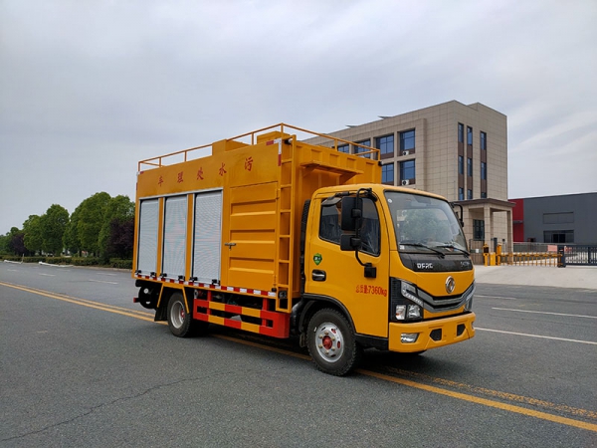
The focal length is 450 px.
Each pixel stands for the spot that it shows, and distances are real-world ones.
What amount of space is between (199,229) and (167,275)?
51.5 inches

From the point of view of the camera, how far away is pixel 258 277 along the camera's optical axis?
250 inches

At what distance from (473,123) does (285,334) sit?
49613 millimetres

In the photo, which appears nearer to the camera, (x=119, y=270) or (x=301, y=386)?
(x=301, y=386)

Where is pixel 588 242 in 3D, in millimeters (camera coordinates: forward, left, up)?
(61219, -39718, -2521)

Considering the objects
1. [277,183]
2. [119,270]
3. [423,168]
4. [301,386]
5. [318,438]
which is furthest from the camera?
[423,168]

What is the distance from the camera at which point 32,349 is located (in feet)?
22.7

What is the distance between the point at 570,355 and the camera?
6520 mm

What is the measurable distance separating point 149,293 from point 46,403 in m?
4.68

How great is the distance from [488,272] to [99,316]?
867 inches

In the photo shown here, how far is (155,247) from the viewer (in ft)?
28.4

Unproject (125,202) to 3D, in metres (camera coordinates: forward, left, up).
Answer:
(49.78, 19.22, 2.38)

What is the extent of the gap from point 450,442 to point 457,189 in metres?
46.3

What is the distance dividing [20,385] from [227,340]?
10.3ft

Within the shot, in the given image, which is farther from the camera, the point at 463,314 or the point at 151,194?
the point at 151,194

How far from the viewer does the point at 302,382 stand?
17.0ft

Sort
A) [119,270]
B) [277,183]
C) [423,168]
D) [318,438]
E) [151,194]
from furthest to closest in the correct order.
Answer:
[423,168] → [119,270] → [151,194] → [277,183] → [318,438]

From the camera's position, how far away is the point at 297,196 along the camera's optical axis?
20.1 feet

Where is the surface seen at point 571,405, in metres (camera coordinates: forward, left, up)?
(4.45, -2.72, -1.81)

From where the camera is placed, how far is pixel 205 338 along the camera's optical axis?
7.79 metres

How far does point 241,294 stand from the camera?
261 inches

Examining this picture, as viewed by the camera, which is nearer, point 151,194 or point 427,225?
point 427,225

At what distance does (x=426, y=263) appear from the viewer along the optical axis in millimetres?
5078
